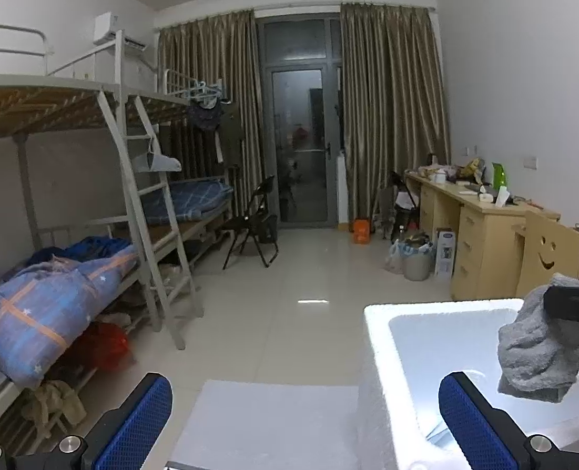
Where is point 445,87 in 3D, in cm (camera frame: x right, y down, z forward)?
(175.3, -177.2, 316.8)

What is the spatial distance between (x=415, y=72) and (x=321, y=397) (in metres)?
3.735

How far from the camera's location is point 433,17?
9.680 feet

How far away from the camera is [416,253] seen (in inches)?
90.57

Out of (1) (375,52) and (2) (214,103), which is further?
(1) (375,52)

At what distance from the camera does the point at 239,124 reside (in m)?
3.436

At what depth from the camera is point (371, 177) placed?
3.494 m

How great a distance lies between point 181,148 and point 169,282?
2.204 meters

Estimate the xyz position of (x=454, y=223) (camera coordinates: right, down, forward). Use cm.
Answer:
(129.2, -12.5, 233.1)

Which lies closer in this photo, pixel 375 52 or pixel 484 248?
pixel 484 248

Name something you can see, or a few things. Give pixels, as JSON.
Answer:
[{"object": "foam box", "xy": [382, 415]}]

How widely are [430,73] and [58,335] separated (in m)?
3.937

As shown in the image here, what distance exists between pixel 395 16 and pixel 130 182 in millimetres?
3380

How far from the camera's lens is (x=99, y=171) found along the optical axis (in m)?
2.608

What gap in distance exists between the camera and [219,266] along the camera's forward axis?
2.922 metres

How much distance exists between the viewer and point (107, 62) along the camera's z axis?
2535 millimetres

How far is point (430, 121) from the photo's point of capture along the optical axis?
326.9cm

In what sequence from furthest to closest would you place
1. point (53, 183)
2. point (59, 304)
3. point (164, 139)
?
1. point (164, 139)
2. point (53, 183)
3. point (59, 304)
